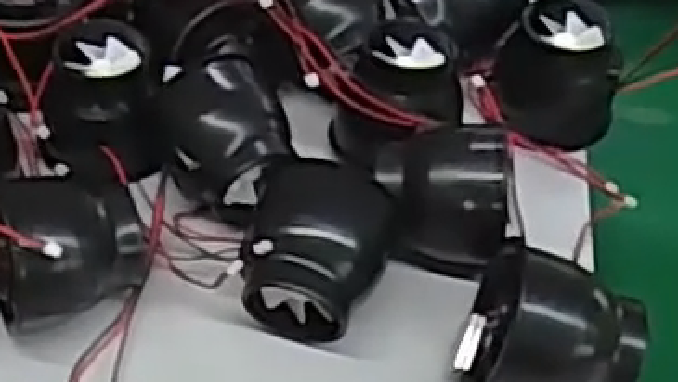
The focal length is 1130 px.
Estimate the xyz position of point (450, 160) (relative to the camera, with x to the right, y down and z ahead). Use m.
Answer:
(0.044, -0.012, 0.454)

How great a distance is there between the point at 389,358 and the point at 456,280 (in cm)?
4.0

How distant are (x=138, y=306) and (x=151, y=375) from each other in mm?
28

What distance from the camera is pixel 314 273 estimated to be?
15.85 inches

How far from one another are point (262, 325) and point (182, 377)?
36 mm

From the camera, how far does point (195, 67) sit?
0.454 metres

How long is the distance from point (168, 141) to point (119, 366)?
0.093 m

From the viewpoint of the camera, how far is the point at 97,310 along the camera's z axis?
1.390 feet

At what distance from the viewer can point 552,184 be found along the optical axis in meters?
0.484

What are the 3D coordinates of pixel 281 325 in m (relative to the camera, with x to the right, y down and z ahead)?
(-0.022, 0.050, 0.424)

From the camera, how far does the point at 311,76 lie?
457 millimetres

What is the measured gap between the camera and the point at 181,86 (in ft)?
1.474

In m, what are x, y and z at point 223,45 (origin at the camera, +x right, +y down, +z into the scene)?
(-0.049, -0.062, 0.481)

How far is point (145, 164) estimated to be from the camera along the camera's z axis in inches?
17.92

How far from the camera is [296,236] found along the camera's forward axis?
40.6cm

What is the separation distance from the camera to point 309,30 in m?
0.486
